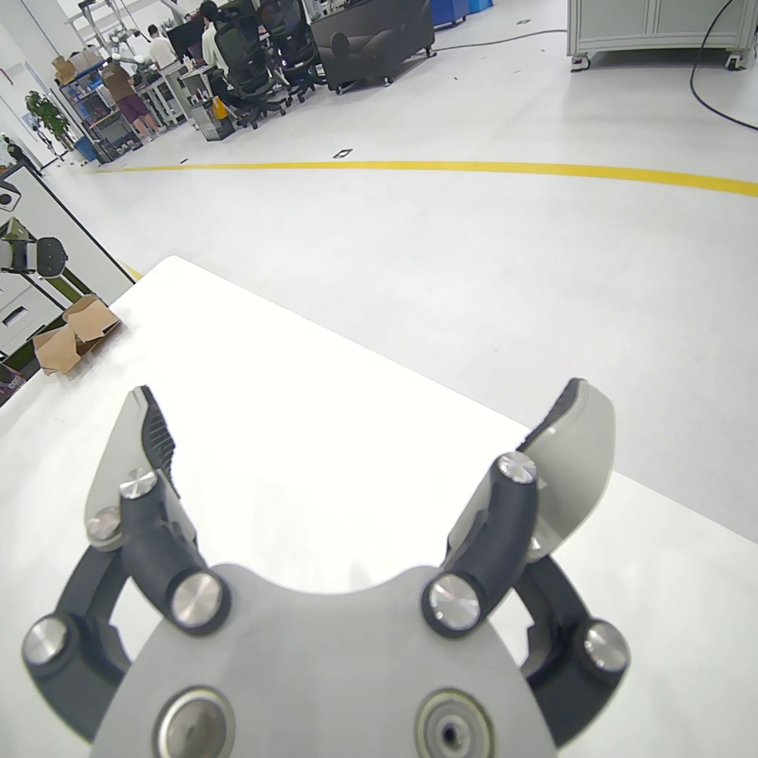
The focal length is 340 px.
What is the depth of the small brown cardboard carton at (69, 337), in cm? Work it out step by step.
Actual size ~ 14.8 cm
Opposite edges: (40, 364), (105, 305)
Apparent size = sqrt((105 - 40)**2 + (364 - 305)**2) = 88 px
Depth = focal length * actual size / apparent size = 340 * 14.8 / 88 = 57.2 cm
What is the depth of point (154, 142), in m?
3.602
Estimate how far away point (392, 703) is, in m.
0.044
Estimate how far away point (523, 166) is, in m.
1.520
